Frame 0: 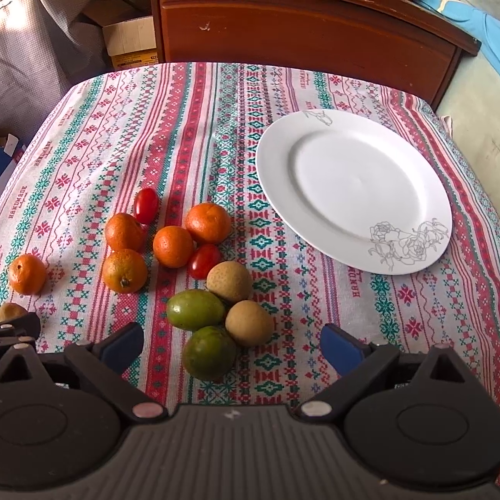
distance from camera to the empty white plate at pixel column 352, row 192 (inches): 9.5
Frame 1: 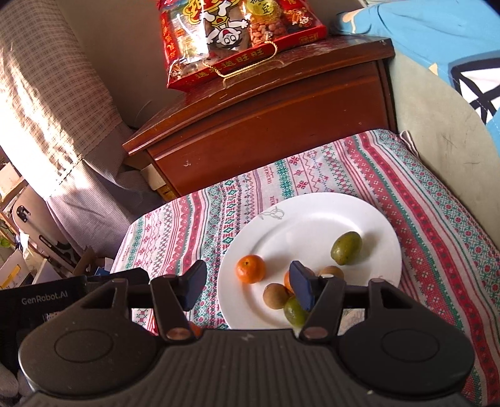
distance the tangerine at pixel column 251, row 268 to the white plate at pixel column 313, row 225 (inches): 3.7
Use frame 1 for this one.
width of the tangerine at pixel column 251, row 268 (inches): 1.4
